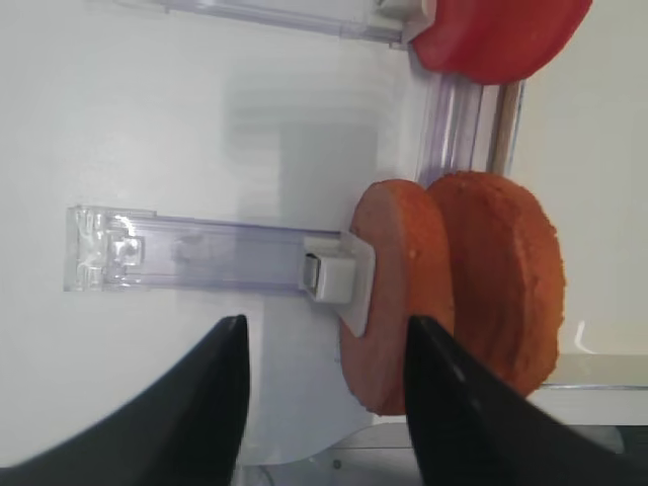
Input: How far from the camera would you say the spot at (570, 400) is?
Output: 28.3 centimeters
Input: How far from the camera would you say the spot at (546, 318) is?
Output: 16.8 centimeters
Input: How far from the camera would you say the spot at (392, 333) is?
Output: 17.4 centimeters
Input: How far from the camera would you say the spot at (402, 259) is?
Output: 17.1 centimeters
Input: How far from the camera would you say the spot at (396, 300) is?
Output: 17.3 centimeters
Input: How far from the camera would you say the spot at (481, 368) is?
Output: 9.2 centimeters
